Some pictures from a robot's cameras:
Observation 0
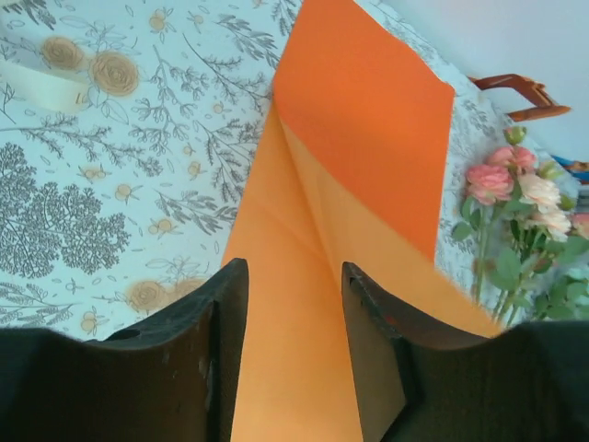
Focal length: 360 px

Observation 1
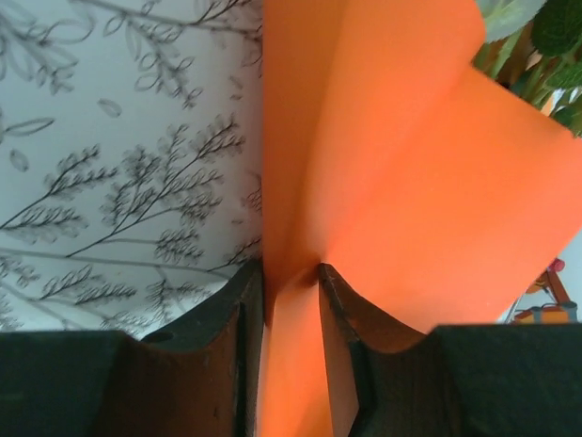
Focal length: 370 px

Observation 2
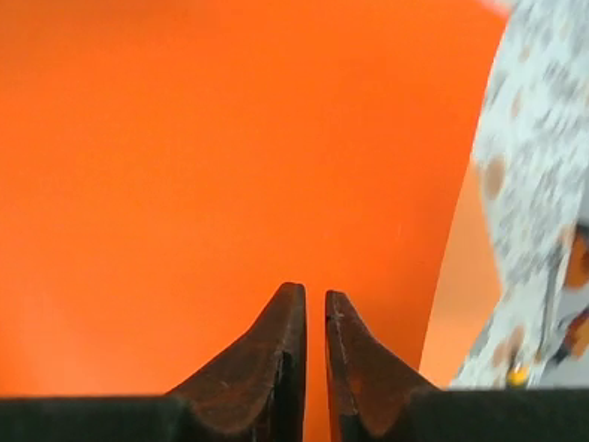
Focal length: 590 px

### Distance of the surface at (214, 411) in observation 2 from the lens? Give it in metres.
About 0.073 m

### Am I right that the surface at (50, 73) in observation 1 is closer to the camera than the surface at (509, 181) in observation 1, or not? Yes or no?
Yes

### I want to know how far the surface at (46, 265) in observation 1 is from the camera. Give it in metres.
About 0.097 m

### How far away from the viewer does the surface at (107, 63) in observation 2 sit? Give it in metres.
About 0.212 m

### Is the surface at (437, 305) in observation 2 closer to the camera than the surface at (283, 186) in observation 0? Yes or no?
No

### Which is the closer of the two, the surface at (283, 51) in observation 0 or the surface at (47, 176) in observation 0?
The surface at (47, 176) in observation 0

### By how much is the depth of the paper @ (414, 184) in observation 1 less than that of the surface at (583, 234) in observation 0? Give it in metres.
0.459 m

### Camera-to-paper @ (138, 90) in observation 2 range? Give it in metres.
About 0.222 m

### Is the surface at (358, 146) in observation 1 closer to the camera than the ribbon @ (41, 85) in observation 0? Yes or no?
Yes

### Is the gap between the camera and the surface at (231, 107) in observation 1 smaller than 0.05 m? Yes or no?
No

